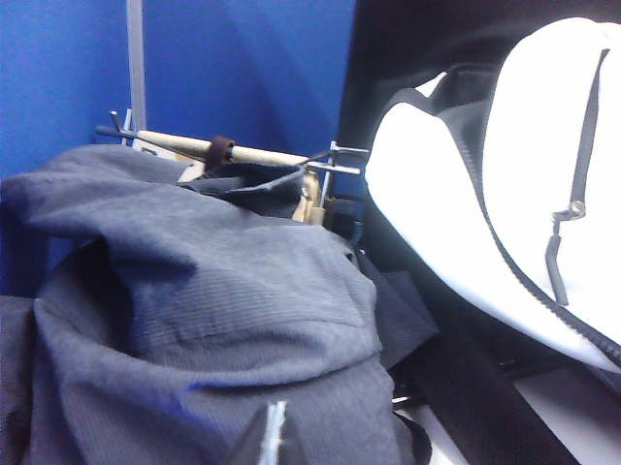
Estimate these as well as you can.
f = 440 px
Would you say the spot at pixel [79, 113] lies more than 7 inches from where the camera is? yes
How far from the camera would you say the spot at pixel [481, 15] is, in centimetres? 41.1
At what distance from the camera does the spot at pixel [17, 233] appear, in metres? 0.268
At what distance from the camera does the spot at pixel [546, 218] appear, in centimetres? 25.6
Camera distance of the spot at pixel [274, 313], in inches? 7.3
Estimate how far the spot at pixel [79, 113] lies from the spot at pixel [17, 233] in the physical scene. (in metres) 0.152
